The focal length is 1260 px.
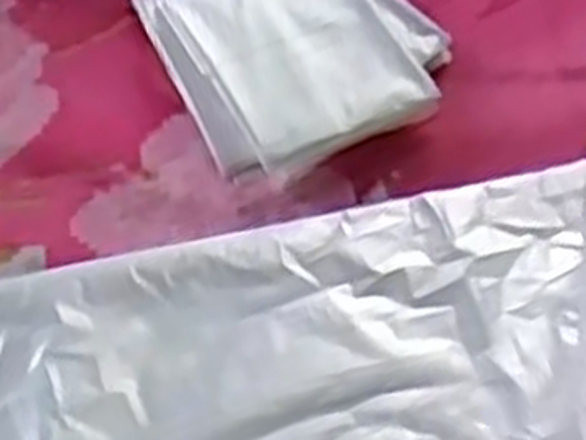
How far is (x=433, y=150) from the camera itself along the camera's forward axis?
40.3 centimetres

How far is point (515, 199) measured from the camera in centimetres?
39.2

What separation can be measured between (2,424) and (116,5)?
0.531ft

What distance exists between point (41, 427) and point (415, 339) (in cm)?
10.8

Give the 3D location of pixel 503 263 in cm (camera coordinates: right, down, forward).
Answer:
(6.4, 1.3, 37.9)

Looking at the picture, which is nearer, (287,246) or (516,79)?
(287,246)

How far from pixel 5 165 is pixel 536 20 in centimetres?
18.8

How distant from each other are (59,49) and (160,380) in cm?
13.3

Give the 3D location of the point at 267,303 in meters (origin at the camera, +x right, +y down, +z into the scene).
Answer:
(-0.007, 0.025, 0.368)

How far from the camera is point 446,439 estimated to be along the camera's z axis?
0.344m

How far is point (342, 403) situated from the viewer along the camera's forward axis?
1.153 feet

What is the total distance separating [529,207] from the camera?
0.389m

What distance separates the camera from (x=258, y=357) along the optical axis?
1.176 ft

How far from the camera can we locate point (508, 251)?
1.249ft

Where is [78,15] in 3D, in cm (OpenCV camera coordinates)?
(-7.4, -7.1, 43.6)

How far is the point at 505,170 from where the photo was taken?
40.0cm

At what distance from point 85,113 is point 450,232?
12.5 cm

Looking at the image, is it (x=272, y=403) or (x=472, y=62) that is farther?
(x=472, y=62)

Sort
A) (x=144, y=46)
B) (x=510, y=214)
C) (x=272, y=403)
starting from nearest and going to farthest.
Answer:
(x=272, y=403) → (x=510, y=214) → (x=144, y=46)

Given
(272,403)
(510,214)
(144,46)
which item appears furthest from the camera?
(144,46)

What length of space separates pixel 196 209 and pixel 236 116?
0.105ft

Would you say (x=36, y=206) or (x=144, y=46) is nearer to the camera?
(x=36, y=206)

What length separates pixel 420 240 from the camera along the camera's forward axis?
0.382 m
